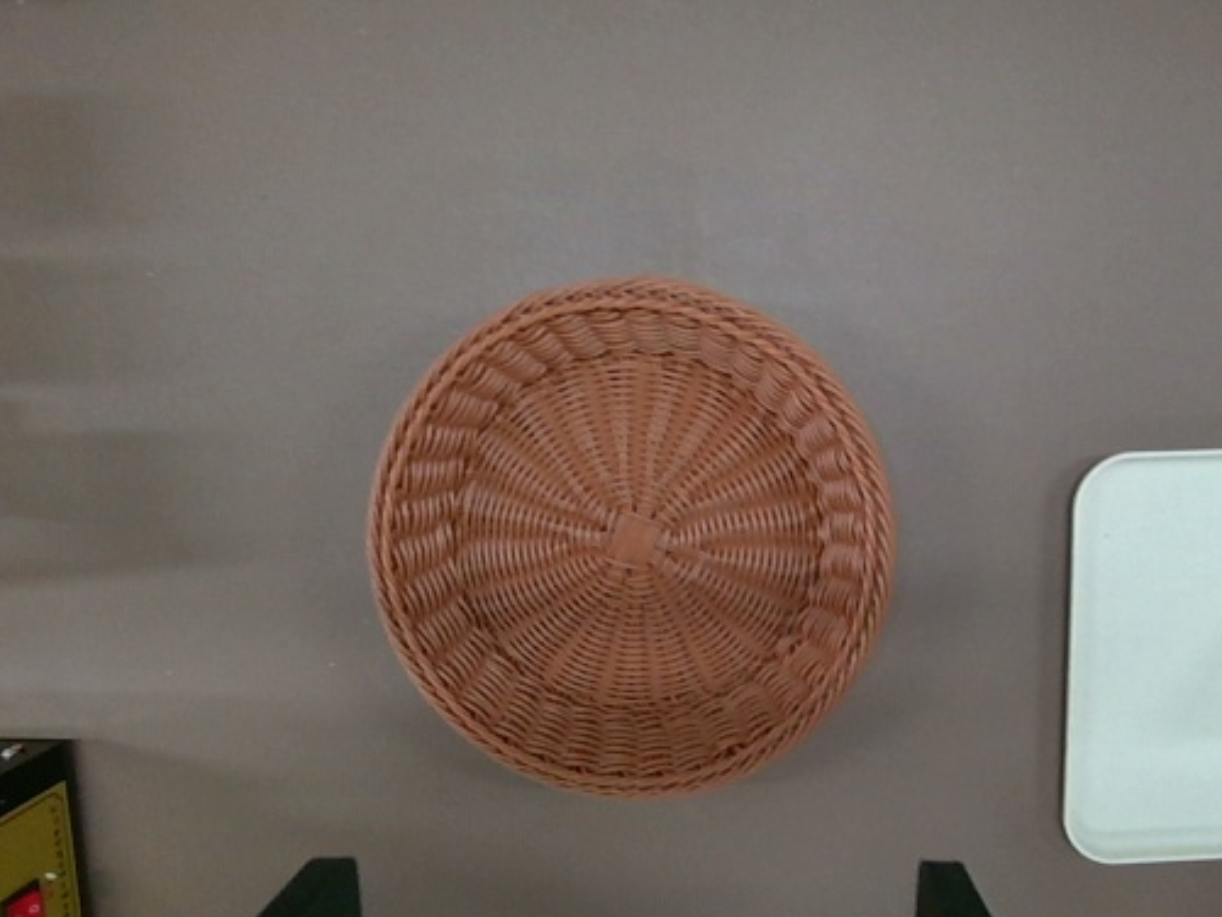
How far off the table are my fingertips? About 42.4 cm
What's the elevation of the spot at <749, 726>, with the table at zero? About 4.0 cm
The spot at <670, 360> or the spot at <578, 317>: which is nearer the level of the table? The spot at <670, 360>
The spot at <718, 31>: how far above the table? About 0.0 cm
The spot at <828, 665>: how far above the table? About 5.1 cm
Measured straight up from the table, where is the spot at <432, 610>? About 3.3 cm
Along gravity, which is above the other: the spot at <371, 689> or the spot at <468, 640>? The spot at <468, 640>
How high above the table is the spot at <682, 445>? About 1.7 cm
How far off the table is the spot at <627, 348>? About 2.0 cm
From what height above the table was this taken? About 57.5 cm
